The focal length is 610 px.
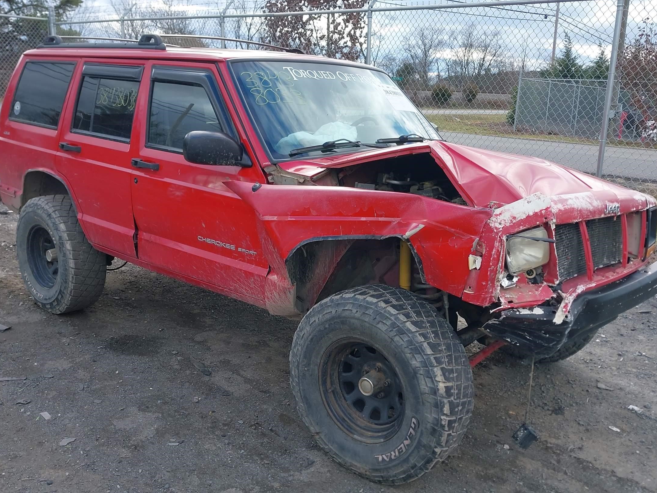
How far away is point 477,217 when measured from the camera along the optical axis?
2.48 m

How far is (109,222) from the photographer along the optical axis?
4330 mm

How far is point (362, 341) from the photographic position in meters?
2.85

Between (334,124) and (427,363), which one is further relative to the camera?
(334,124)

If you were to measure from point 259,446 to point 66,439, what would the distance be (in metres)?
1.00

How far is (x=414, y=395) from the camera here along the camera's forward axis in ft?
8.75

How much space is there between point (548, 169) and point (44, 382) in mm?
3250

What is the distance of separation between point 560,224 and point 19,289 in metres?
4.70

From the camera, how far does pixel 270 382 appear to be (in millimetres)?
3919

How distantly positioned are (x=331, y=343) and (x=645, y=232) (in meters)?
1.92

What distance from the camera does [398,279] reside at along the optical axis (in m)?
3.21

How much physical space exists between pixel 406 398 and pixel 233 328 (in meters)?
2.32

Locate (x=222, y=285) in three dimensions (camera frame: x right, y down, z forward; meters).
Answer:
(-0.64, 0.23, 3.70)

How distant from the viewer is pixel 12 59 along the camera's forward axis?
1950 centimetres

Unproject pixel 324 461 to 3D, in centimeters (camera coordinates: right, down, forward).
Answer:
(-2, 108, 310)

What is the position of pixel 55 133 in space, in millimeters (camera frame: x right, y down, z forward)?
(-2061, -854, 4640)

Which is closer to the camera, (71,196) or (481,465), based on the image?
(481,465)

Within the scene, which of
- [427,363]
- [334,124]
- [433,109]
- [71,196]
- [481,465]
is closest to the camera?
[427,363]

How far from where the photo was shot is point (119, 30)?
1435 centimetres

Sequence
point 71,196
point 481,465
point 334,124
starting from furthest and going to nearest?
1. point 71,196
2. point 334,124
3. point 481,465

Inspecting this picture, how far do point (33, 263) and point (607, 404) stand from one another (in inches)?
174

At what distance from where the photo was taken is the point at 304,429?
11.1ft

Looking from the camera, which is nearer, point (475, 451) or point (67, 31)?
point (475, 451)
